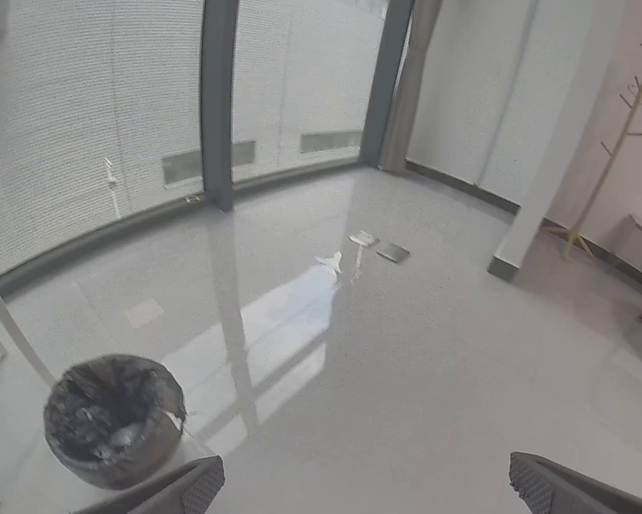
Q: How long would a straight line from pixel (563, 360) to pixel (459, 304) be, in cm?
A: roughly 49.1 centimeters
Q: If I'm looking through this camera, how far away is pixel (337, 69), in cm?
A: The camera is 197.5 centimeters from pixel (337, 69).
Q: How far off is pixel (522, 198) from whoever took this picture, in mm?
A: 2174 millimeters, roughly.
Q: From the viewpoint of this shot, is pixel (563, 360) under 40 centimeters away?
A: no
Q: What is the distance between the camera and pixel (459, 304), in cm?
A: Somewhere near 113.2 centimeters.
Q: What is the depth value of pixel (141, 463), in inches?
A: Its depth is about 14.8 inches.
